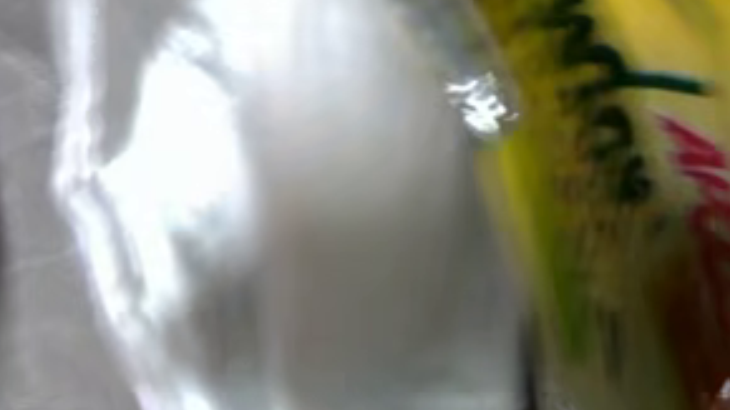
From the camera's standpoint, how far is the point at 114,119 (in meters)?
0.10

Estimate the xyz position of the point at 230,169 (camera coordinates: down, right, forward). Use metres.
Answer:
(-0.004, -0.016, 0.099)

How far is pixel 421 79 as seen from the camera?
9.0 cm

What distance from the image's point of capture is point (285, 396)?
0.343 feet

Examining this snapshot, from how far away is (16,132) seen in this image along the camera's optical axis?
10.9cm

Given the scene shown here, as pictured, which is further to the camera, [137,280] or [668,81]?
[137,280]

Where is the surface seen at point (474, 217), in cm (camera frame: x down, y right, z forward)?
(0.1, 1.3, 9.6)

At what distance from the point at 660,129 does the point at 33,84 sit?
7.8cm

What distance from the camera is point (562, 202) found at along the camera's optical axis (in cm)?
9.2

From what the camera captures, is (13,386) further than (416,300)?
Yes

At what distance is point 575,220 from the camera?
93 millimetres

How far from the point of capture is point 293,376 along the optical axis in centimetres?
10.3

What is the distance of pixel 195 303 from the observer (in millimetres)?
107

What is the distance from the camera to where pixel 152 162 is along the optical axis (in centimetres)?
10.3

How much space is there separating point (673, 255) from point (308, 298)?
4.4 centimetres

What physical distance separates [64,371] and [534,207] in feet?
0.24

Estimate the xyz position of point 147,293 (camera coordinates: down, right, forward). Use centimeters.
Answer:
(1.2, -2.9, 10.9)

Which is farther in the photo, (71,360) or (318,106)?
(71,360)
